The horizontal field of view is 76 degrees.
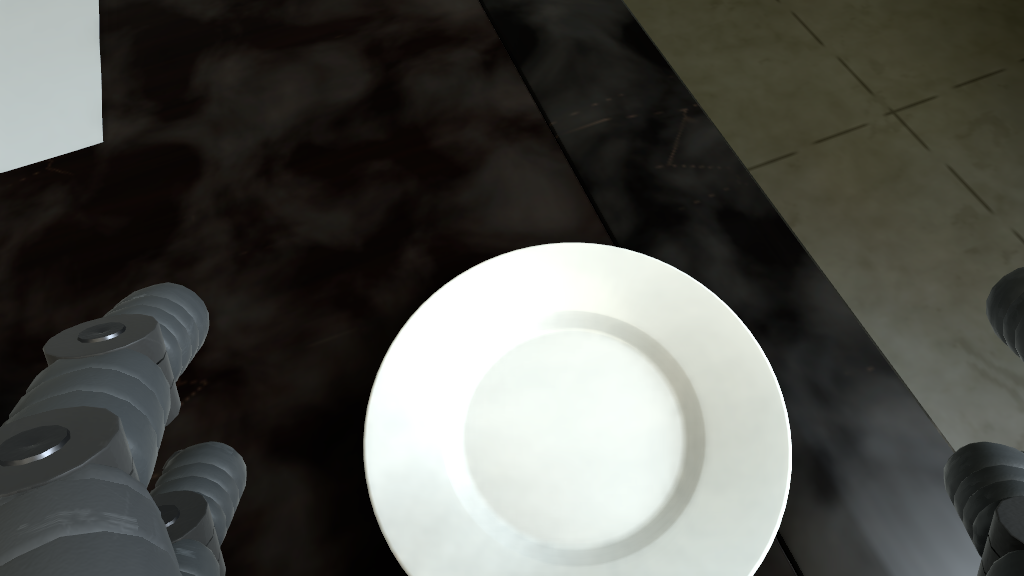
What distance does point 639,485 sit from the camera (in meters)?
0.198

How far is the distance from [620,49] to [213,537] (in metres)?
0.263

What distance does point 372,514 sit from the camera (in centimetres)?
20.4

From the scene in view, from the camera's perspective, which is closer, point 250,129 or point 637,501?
point 637,501

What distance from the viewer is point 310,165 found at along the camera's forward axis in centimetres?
27.8

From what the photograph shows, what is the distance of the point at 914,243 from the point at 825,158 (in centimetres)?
21.6

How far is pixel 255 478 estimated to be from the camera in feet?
0.699

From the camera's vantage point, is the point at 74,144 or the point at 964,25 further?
the point at 964,25

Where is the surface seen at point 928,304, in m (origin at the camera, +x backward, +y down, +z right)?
(-1.044, 0.026, 0.661)

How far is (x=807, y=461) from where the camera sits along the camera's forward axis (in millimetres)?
202

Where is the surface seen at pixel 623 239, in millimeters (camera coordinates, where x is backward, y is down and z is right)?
(-247, -18, 42)

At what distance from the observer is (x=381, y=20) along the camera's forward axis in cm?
32.1

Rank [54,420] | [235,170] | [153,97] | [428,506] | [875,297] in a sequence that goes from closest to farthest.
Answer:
1. [54,420]
2. [428,506]
3. [235,170]
4. [153,97]
5. [875,297]

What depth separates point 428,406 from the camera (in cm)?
20.9

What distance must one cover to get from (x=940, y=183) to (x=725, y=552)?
4.024ft

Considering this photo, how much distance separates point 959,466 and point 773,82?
1331 millimetres

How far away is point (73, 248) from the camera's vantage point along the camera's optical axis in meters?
0.266

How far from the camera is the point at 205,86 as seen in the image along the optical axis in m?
0.307

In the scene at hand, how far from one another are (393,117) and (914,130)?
124.4 cm

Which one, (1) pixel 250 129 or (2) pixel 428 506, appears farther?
(1) pixel 250 129

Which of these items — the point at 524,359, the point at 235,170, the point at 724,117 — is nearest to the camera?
the point at 524,359

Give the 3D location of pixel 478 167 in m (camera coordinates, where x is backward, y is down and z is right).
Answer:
(-0.270, -0.050, -0.014)

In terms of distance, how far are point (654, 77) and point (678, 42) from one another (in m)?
1.199
